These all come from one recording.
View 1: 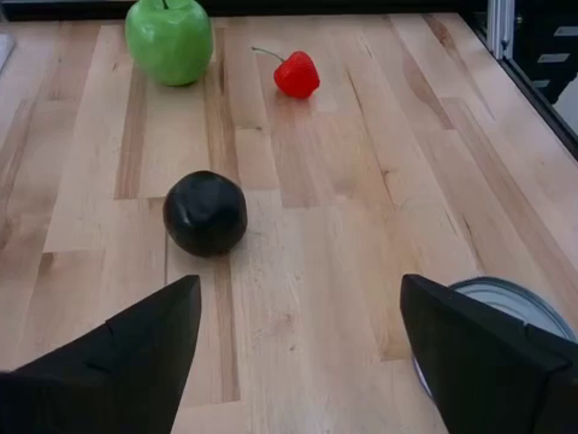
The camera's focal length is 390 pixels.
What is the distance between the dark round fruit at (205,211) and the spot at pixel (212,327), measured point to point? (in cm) Straight line: 7.3cm.
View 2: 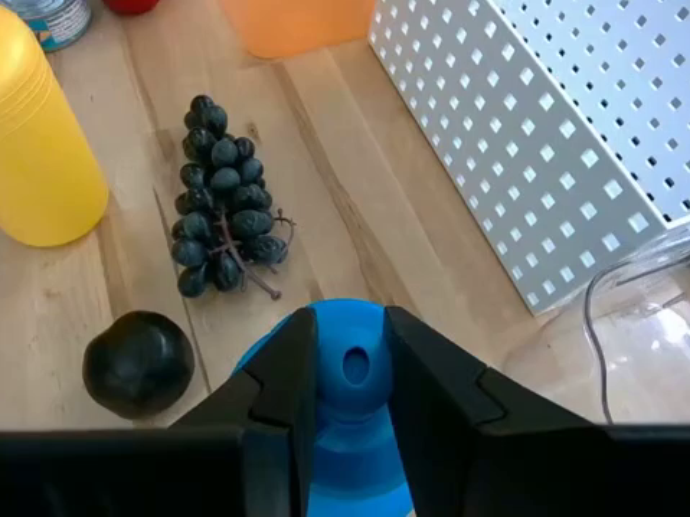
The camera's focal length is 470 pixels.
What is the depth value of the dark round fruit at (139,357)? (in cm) Looks like 22.9cm.
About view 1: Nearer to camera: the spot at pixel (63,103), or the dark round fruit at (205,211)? Pretty sure it's the dark round fruit at (205,211).
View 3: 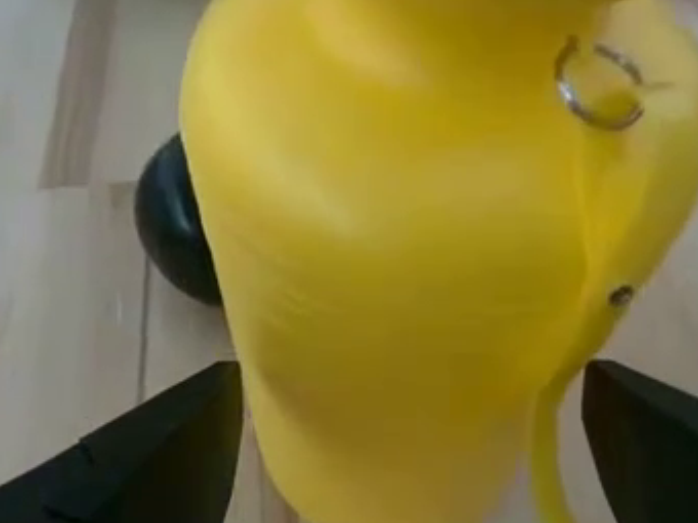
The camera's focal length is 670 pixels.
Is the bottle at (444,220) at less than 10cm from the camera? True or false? True
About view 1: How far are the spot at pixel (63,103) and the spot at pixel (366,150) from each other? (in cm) About 28.7cm apart.
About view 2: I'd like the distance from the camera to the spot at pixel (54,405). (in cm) 25.6cm, roughly.
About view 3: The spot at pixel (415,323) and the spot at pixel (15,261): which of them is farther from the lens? The spot at pixel (15,261) sits farther back.
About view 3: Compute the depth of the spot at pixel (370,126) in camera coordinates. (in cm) 8.3cm.
